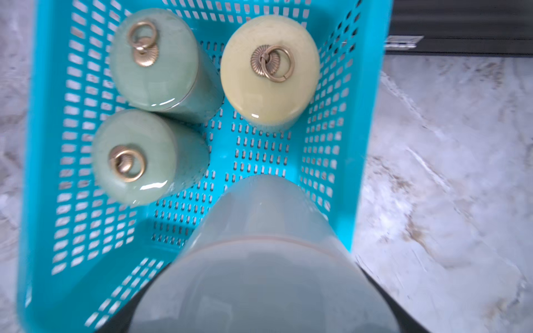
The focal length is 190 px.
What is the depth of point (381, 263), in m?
0.234
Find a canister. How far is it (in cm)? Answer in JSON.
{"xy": [165, 74], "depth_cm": 15.0}
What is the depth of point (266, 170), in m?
0.238
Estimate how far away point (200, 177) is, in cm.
23.1
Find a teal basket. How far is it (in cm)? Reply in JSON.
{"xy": [97, 245], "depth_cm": 20.3}
